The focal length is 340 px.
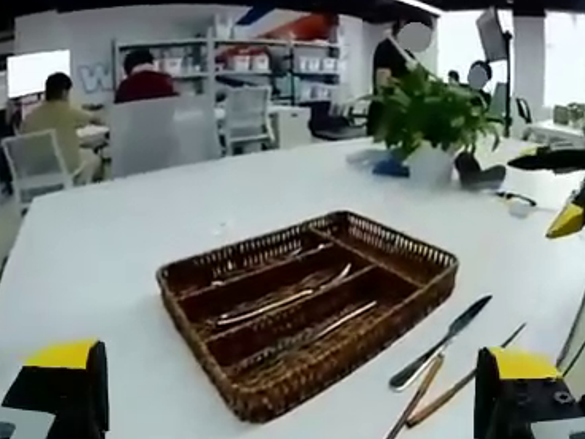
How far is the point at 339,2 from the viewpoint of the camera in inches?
176.98

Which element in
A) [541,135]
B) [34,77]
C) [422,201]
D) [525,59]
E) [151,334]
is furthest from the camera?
[525,59]

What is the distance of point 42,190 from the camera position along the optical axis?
165.6 centimetres

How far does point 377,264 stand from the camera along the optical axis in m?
0.438

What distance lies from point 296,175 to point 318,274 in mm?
557

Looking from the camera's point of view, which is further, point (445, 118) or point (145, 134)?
point (145, 134)

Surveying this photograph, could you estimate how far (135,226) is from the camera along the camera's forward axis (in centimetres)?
68.2

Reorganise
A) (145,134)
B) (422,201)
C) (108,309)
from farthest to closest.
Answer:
(145,134) > (422,201) > (108,309)

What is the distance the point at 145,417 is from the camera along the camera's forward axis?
267 millimetres

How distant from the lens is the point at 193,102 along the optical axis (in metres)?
1.246

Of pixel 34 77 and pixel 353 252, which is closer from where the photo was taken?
pixel 353 252

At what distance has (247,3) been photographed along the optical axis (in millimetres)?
4043

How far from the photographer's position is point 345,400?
11.67 inches

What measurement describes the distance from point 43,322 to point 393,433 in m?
0.463

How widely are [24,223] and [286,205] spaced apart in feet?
2.335

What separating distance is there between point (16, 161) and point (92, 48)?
282.7 centimetres

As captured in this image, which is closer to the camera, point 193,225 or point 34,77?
point 193,225

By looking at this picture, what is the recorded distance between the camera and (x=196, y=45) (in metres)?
4.019

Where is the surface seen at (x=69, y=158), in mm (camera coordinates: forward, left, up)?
(1753, 1410, 350)

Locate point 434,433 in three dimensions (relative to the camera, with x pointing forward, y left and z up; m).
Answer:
(0.244, -0.128, -0.201)

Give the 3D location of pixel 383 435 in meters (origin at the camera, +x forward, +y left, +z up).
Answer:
(0.252, -0.081, -0.198)

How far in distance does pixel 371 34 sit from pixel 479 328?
5.746 meters

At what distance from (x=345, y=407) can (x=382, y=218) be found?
1.550ft
